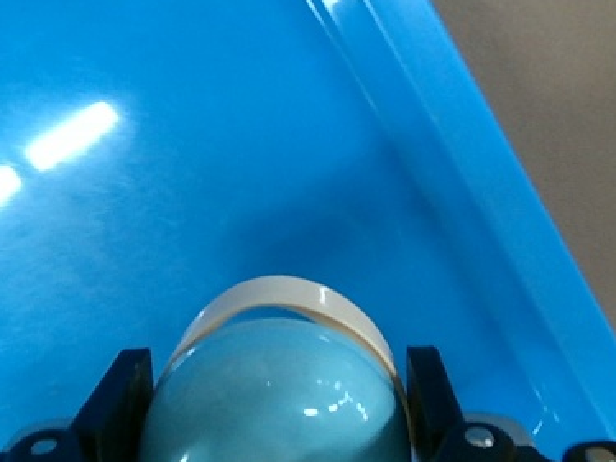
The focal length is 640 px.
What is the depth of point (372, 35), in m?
0.160
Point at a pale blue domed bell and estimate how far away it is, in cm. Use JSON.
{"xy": [275, 420], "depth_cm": 12.1}
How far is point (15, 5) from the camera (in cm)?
18.0
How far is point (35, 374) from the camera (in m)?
0.200
